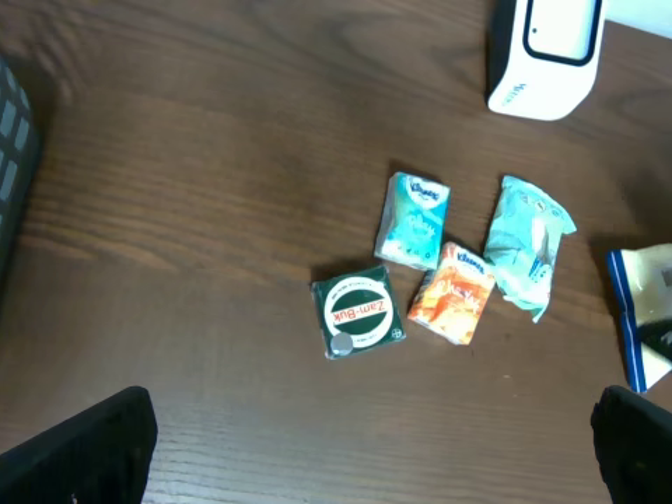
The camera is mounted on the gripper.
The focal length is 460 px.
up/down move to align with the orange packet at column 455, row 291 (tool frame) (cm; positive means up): -12.2
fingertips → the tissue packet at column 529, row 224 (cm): 34.0
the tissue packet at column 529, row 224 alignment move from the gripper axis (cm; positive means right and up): (13.9, -8.1)
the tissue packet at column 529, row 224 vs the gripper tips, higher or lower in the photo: higher
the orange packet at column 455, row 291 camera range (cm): 37.6
